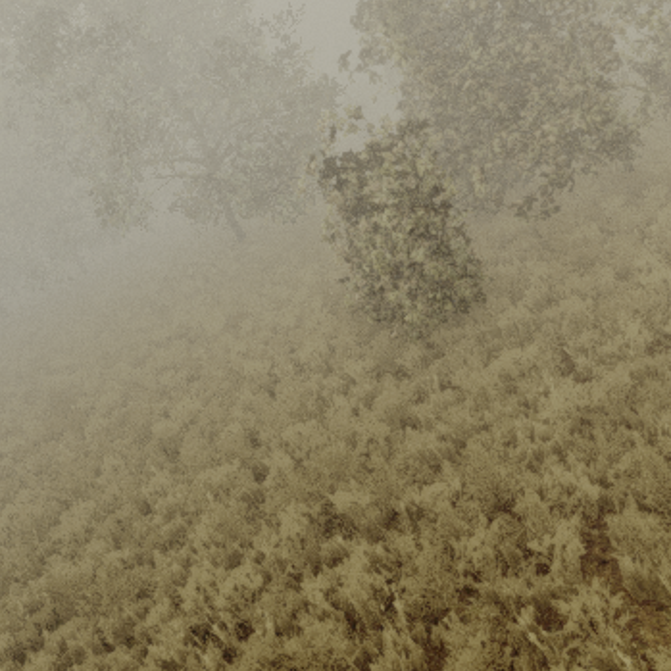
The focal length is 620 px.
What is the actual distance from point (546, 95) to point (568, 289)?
3.99 m

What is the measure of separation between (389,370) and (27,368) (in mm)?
16045

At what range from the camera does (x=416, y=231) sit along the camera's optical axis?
9714 millimetres

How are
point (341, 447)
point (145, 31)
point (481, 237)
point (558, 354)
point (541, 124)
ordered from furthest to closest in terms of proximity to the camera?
point (145, 31) → point (481, 237) → point (541, 124) → point (558, 354) → point (341, 447)

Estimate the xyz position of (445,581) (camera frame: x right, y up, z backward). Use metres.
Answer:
(0.94, -2.19, -6.31)

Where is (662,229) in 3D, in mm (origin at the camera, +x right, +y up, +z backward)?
(5295, 1848, -10895)

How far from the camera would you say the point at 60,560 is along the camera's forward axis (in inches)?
370

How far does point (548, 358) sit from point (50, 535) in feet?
25.4

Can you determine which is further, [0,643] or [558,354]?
[558,354]

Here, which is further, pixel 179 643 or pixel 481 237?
pixel 481 237

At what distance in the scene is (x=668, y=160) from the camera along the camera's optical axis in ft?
44.6

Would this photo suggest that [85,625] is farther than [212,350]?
No

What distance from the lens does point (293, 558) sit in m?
7.59

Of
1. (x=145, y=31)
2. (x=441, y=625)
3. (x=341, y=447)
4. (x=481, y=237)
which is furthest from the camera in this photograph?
(x=145, y=31)

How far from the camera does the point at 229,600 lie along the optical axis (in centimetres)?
707

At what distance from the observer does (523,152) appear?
1179 cm

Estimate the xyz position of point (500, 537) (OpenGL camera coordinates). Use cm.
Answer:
(152, -186, -662)

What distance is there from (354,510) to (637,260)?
236 inches

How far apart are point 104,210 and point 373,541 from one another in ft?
57.4

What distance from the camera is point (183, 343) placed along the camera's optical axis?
16.6m

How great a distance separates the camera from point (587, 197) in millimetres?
13389

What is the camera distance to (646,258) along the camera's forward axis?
1009 cm

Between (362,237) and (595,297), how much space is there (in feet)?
11.9
